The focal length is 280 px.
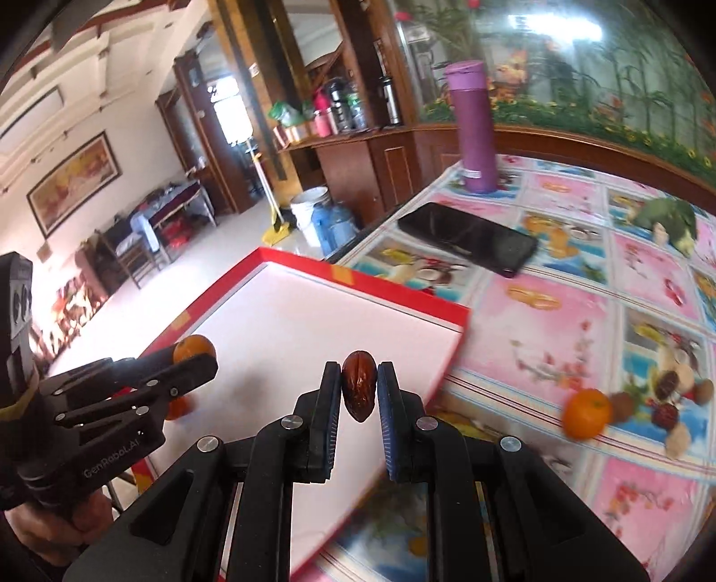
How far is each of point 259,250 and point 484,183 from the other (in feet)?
1.17

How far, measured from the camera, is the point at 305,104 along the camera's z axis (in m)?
1.64

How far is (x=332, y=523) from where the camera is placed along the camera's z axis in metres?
0.12

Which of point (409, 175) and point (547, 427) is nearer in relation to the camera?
point (547, 427)

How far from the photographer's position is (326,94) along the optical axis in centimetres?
143.6

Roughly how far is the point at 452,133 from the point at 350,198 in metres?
0.76

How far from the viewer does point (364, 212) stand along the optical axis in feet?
5.36

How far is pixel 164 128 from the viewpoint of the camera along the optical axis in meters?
3.16

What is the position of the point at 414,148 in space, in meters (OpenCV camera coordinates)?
(0.307, -0.789, 1.274)

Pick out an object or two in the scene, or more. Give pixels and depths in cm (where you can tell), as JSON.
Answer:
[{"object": "small fruits", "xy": [665, 417]}, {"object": "desk", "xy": [559, 323], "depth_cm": 18.7}, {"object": "brown date", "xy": [358, 386], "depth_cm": 11.6}, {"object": "loose orange", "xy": [586, 412]}]

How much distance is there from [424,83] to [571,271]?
1357 mm

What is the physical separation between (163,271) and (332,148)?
2605mm

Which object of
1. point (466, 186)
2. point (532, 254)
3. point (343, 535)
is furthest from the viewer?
point (466, 186)

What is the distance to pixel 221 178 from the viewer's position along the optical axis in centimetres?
304.1

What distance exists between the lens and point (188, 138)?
3.31 meters

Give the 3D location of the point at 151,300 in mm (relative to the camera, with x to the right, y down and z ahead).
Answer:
(-2076, 12, 2240)

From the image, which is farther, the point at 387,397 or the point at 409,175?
the point at 409,175

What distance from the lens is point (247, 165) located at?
3310mm
